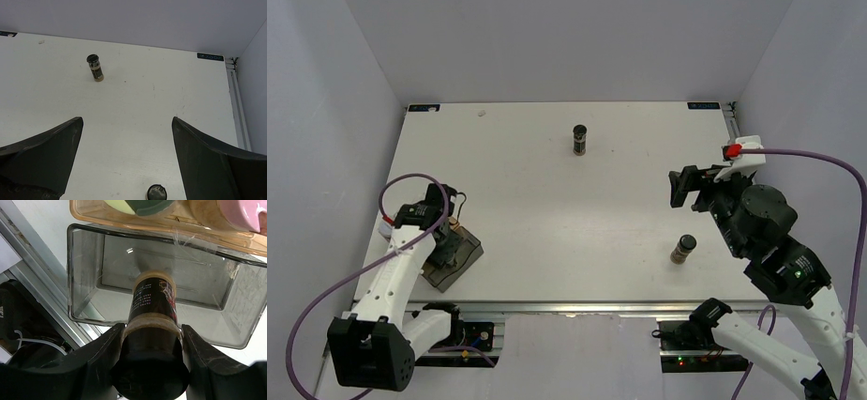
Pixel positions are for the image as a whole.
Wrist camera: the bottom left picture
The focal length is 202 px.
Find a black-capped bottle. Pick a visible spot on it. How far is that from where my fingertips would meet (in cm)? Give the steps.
Where the fingertips would meet: pixel (153, 327), depth ≈ 14.9 cm
Black-capped bottle: pixel (152, 300), depth ≈ 14.1 cm
Forward = object depth - fingertip depth = 14.1 - 14.9 = -0.8 cm
Right of the fingertips ≈ 0.0 cm
Down from the fingertips ≈ -2.0 cm
Distance = √(forward² + right² + down²) = √((-0.8)² + 0.0² + (-2.0)²) = 2.2 cm
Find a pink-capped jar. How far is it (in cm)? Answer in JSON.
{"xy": [266, 200], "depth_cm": 8.8}
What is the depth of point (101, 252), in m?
0.208
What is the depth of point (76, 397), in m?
0.063
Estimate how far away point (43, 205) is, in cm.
19.0
